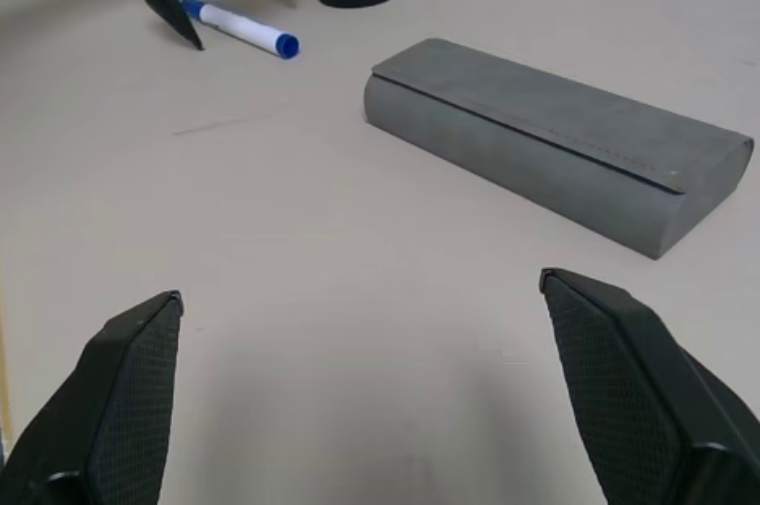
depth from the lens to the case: 252 millimetres
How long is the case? 165 millimetres
